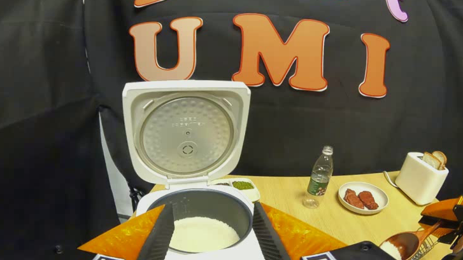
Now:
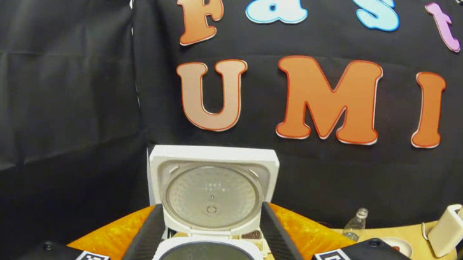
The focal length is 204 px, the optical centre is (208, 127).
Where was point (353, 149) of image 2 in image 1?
[306, 96]
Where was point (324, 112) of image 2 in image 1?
[276, 61]
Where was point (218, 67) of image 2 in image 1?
[173, 24]
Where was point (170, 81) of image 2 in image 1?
[122, 43]
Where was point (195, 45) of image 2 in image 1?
[149, 6]
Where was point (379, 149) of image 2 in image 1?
[329, 96]
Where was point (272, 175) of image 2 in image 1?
[245, 105]
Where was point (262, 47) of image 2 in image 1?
[217, 6]
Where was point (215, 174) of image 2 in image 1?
[190, 106]
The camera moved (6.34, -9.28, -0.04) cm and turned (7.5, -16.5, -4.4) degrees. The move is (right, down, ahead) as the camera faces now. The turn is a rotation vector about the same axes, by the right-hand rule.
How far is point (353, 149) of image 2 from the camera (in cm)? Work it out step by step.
Same point in image 1: (306, 96)
Lens distortion: too large to triangulate
Estimated depth: about 55.1 cm
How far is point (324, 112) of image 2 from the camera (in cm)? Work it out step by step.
Same point in image 1: (276, 61)
Lens distortion: too large to triangulate
Estimated depth: about 58.4 cm
